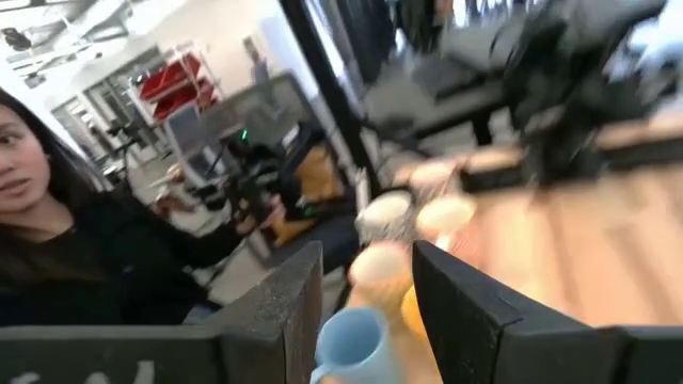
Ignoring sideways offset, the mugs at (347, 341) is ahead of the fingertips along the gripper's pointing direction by 24.9cm.
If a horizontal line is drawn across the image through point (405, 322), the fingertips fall above it.
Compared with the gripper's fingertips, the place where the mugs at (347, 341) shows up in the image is lower.
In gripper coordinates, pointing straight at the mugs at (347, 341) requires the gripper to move down.
